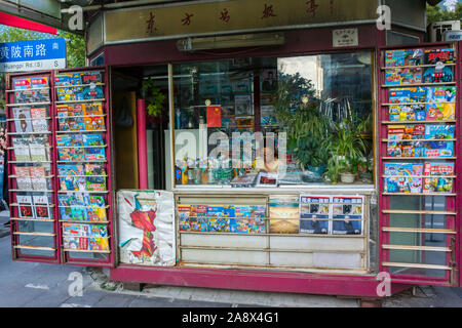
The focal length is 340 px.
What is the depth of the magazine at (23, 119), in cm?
434.8
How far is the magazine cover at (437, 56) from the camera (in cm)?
341.8
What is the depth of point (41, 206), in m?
4.344
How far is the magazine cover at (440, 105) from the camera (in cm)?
343.4
